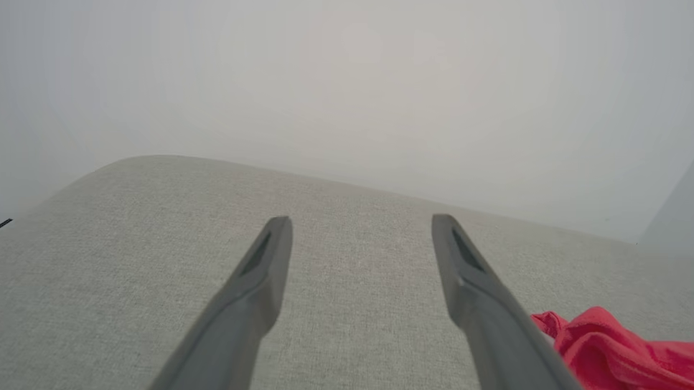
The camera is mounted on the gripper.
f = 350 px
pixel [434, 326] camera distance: 260 millimeters
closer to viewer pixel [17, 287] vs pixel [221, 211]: pixel [17, 287]
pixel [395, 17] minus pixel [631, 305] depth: 157 millimeters
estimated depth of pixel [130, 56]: 501 millimeters
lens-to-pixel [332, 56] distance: 487 millimeters
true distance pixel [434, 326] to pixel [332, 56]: 379 millimeters
